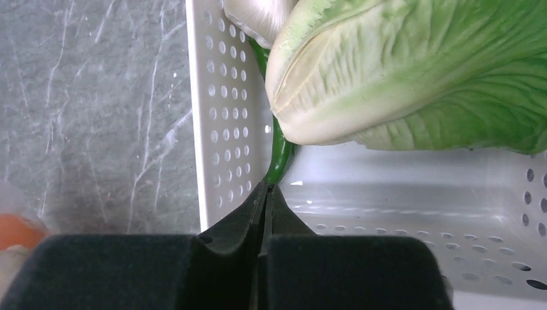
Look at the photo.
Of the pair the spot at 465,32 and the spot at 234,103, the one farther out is the spot at 234,103.
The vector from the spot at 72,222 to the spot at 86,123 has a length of 12.4 cm.
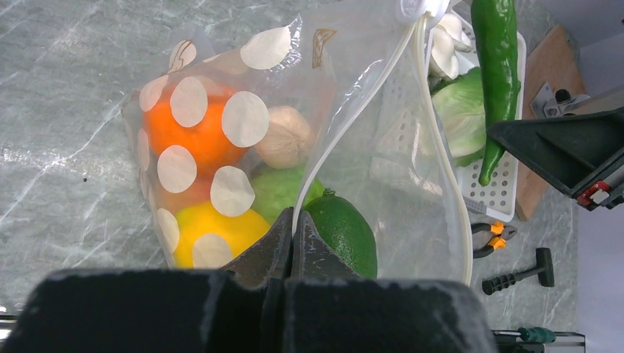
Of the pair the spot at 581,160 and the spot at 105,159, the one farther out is the spot at 105,159.
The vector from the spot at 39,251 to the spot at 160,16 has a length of 23.3 cm.
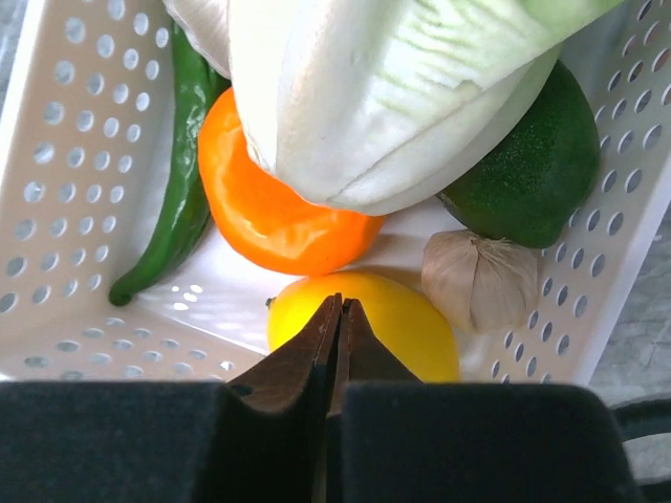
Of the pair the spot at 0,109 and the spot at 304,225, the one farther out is the spot at 0,109.
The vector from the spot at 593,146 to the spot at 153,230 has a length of 20.5 cm.
